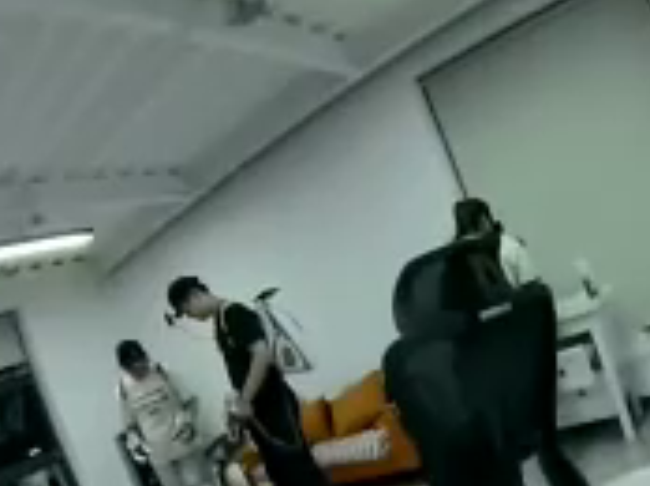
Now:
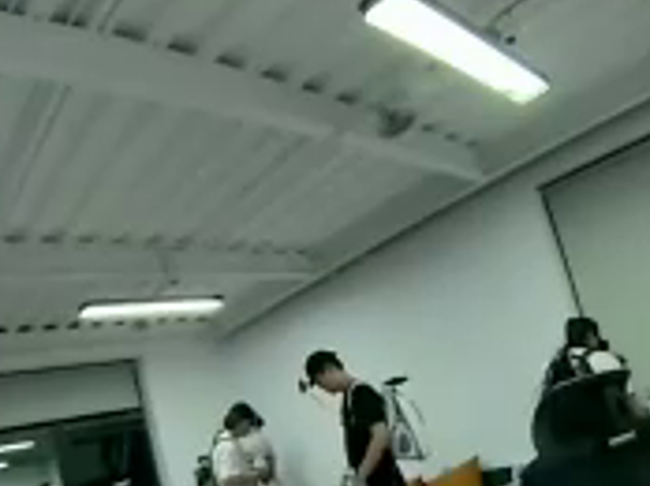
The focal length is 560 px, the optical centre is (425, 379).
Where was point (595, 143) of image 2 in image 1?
[472, 28]
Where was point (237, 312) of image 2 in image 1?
[113, 246]
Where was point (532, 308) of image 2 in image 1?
[420, 207]
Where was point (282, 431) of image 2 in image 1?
[168, 366]
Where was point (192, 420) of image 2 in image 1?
[82, 368]
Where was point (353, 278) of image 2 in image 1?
[231, 195]
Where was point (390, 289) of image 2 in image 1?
[271, 203]
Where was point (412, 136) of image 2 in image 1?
[271, 27]
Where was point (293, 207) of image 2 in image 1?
[155, 123]
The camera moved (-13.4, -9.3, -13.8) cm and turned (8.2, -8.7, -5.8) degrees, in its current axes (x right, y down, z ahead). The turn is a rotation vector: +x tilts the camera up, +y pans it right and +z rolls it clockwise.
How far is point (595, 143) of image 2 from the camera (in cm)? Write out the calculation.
In image 1: (472, 28)
Lens distortion: too large to triangulate
Depth by eye: about 356.1 cm
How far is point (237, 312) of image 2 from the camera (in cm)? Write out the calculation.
In image 1: (113, 246)
Lens distortion: too large to triangulate
Depth by eye: about 523.3 cm
